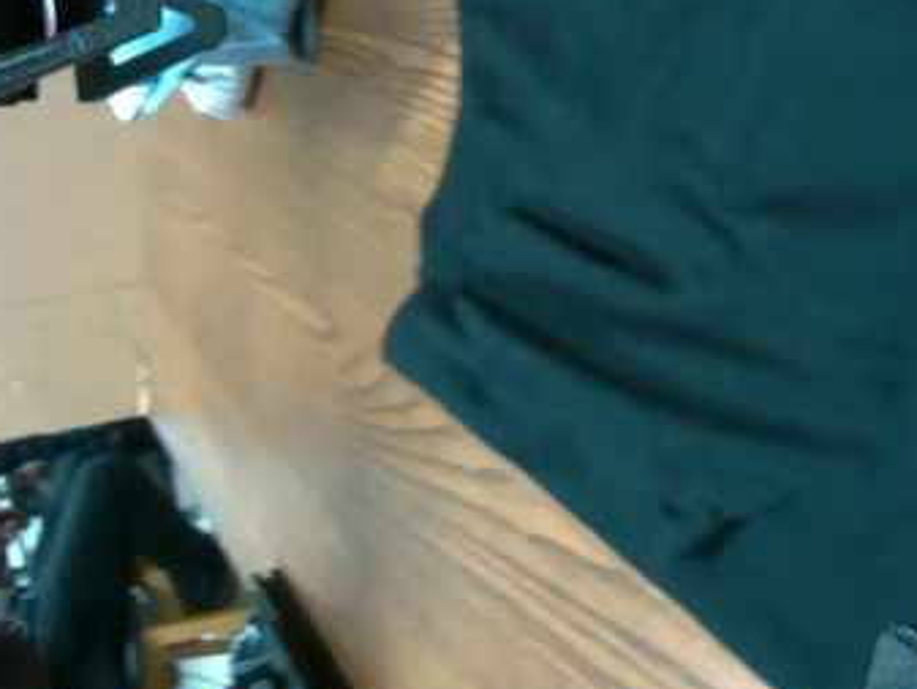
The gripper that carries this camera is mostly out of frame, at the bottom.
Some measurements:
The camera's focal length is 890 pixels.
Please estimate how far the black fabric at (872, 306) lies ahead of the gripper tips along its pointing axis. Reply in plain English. The approach depth from the fingertips to the black fabric at (872, 306) is about 4.8in.
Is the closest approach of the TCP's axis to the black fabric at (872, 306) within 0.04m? No
